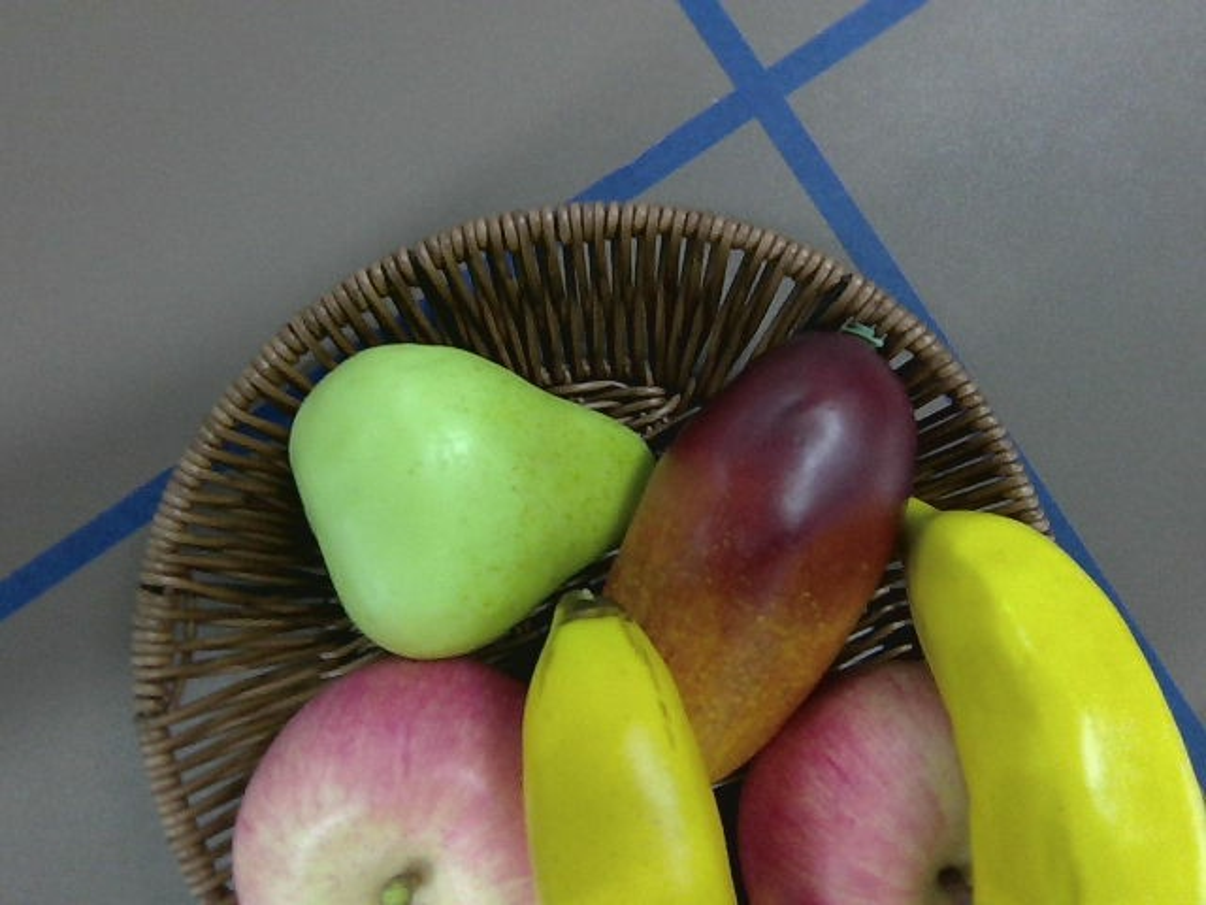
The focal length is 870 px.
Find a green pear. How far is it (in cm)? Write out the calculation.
Position in the image: (458, 489)
Edges: (291, 436), (577, 570)
Apparent size = sqrt((577 - 291)^2 + (570 - 436)^2) = 316 px
Actual size ≈ 7.4 cm
Depth = focal length * actual size / apparent size = 870 * 7.4 / 316 = 20.4 cm
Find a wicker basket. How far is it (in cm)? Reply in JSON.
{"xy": [626, 306], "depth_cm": 23.7}
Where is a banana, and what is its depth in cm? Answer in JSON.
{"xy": [1082, 787], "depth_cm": 14.6}
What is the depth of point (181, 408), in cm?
25.8
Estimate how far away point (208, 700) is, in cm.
22.3
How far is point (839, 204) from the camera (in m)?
0.26
